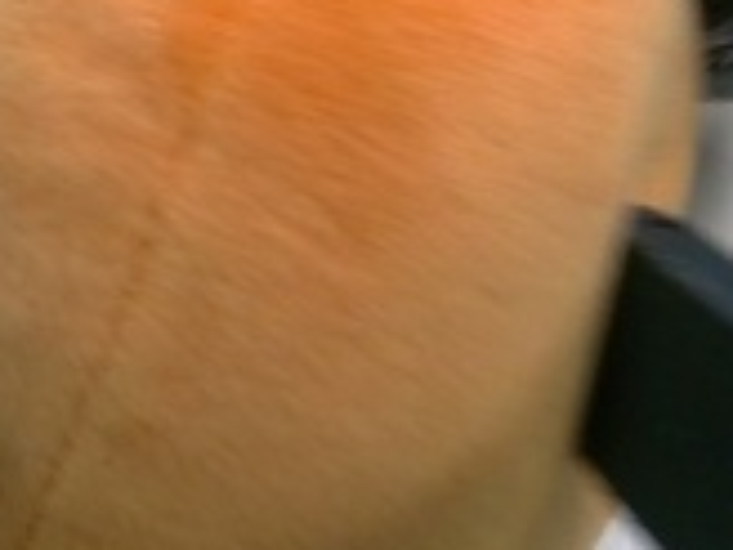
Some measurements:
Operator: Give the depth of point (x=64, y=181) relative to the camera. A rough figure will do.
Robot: 7 centimetres
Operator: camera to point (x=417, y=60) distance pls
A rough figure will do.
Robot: 7 centimetres
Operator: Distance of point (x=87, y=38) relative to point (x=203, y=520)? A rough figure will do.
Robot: 4 centimetres
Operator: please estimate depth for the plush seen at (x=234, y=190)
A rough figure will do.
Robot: 7 centimetres
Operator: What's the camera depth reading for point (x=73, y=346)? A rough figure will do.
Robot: 7 centimetres
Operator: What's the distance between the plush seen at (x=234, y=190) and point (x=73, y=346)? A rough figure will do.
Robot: 2 centimetres
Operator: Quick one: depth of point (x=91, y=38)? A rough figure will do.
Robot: 7 centimetres
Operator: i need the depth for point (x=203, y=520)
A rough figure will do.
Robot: 8 centimetres
